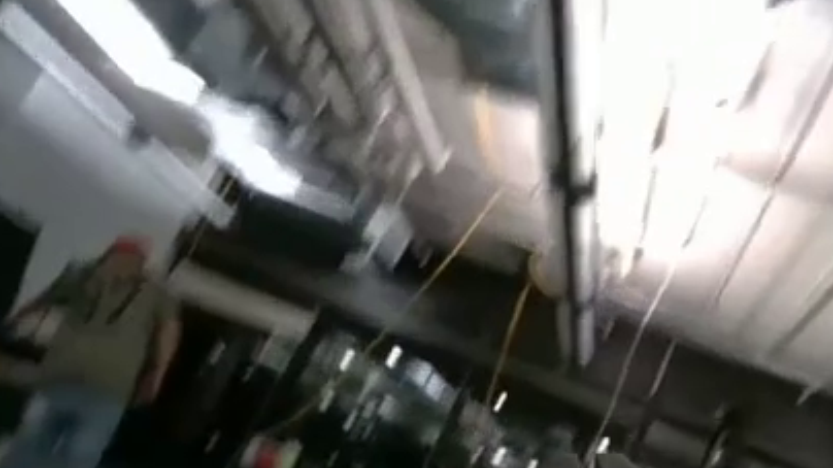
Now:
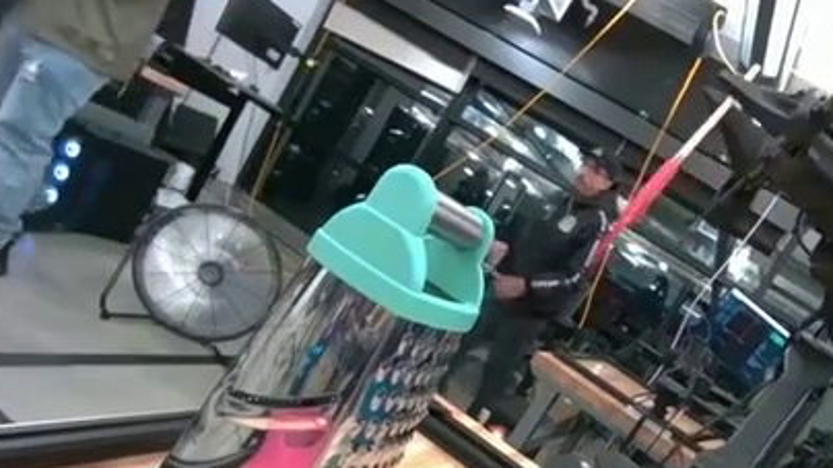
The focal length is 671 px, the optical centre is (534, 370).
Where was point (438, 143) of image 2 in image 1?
[289, 384]
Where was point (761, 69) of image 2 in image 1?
[579, 294]
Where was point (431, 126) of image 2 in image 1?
[281, 370]
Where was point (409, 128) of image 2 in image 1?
[258, 374]
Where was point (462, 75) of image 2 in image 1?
[309, 320]
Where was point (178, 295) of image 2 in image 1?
out of view
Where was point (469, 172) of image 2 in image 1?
[323, 408]
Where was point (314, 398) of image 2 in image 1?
out of view
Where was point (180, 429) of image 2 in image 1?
out of view
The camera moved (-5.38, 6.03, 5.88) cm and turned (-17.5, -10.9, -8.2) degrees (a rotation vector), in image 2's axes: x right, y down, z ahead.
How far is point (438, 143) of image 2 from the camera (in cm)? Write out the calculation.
Match in image 1: (289, 384)
Lens distortion: small
With the camera's turn undone = (289, 384) rotated by (17.5, 10.9, 8.2) degrees = (434, 152)
Disparity in y = 152 − 143 = 9 px, too small to triangulate
Estimated depth ≈ 490.7 cm
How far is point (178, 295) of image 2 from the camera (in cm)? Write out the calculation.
Match in image 1: out of view, so can't triangulate
Estimated depth ≈ 272.2 cm
